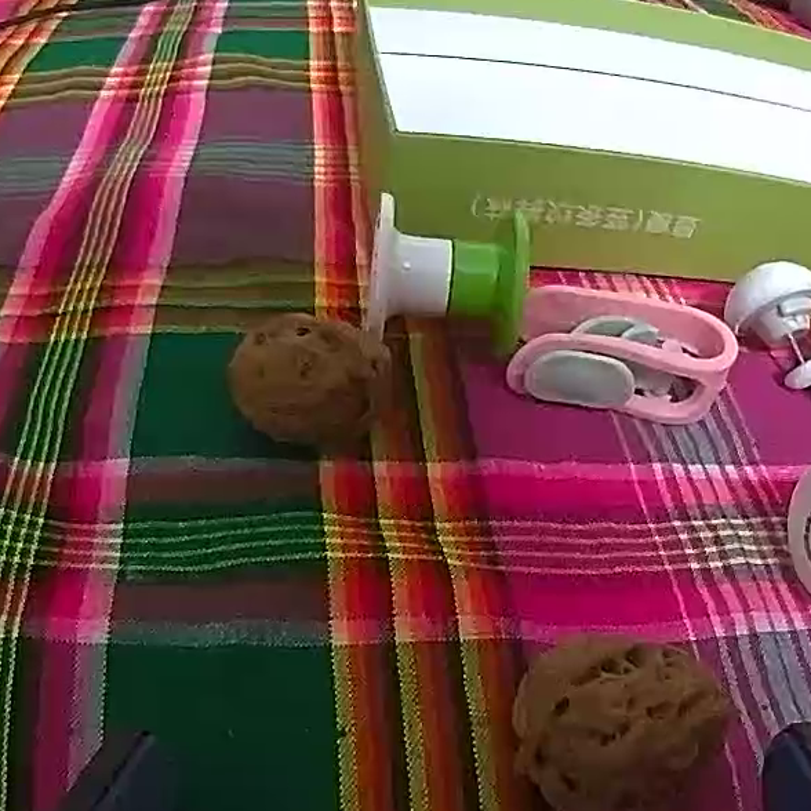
Operator: Were the photo printed and hung upside down on a wall, which of the green-and-white spool or the brown walnut would be seen nearer the floor?
Robot: the green-and-white spool
Operator: If a tool sweeps the brown walnut rightward in the camera image, does the brown walnut get closer to the green-and-white spool?
Robot: no
Operator: If you widened the canvas to add room next to the green-and-white spool on the side away from the brown walnut, which edge would you extend, right or left?
Robot: left
Operator: A shout from the camera bounces off each object. Which of the brown walnut or the green-and-white spool sends its echo back slower?
Robot: the green-and-white spool
Operator: Discarding the one that sits higher in the picture, which of the green-and-white spool or the brown walnut is kept?
Robot: the brown walnut
Operator: If a point cloud filter discards everything beyond a cutoff distance, which of the green-and-white spool or the brown walnut could survive while the other is cut?
Robot: the brown walnut
